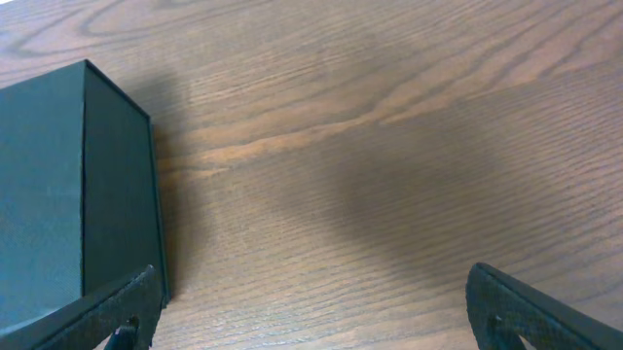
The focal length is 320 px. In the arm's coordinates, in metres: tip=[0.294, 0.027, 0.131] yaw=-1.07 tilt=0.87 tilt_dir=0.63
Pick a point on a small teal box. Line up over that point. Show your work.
Small teal box: at (81, 223)
Going straight down, the gripper lands at: (340, 305)
Gap right in the picture ≈ -0.143 m
Gap up in the picture ≈ 0.042 m
Picture right, in the arm's axes = (cos(yaw), sin(yaw)) = (cos(-1.07), sin(-1.07)) = (0.480, -0.877)
Picture up, in the arm's axes = (-sin(yaw), cos(yaw)) = (0.877, 0.480)
Move = gap right × picture right + gap up × picture up = -0.143 × (0.480, -0.877) + 0.042 × (0.877, 0.480) = (-0.032, 0.146) m
Goal = tip + move = (0.294, 0.027) + (-0.032, 0.146) = (0.262, 0.173) m
Length of the move = √((-0.032)² + 0.146²) = 0.149 m
Already lined up (within 0.02 m)? 0.149 ≥ 0.02, so no
